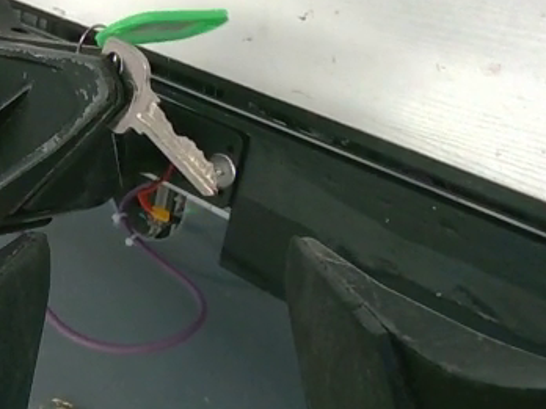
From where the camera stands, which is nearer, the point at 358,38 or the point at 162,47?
the point at 358,38

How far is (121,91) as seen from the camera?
16.5 centimetres

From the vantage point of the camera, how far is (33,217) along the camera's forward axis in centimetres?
21.4

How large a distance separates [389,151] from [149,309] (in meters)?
0.298

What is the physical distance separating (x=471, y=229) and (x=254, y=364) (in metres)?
0.230

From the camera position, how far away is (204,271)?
56.5 cm

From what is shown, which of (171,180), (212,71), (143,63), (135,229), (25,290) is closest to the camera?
(25,290)

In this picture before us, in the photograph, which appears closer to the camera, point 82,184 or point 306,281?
point 306,281

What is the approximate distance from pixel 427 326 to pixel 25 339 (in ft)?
0.258

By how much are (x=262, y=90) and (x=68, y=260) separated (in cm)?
31.9

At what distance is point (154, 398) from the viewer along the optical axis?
25.31 inches

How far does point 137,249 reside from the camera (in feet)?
1.979

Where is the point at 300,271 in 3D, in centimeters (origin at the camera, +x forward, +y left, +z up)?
(13.7, -0.5, -1.4)

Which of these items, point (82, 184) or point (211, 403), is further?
point (211, 403)

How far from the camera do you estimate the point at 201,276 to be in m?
0.569

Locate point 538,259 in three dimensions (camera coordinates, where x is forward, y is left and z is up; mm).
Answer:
(420, -165, -34)

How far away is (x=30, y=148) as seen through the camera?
0.187 m

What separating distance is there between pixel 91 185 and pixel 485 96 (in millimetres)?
281

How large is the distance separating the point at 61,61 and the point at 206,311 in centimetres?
42.7

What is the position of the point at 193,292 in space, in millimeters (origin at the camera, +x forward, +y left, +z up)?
(577, 75, -82)

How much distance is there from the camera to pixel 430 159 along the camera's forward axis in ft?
1.450

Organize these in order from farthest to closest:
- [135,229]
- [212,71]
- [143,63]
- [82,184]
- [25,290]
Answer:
1. [135,229]
2. [212,71]
3. [82,184]
4. [143,63]
5. [25,290]

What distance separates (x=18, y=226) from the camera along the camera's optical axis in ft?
0.722
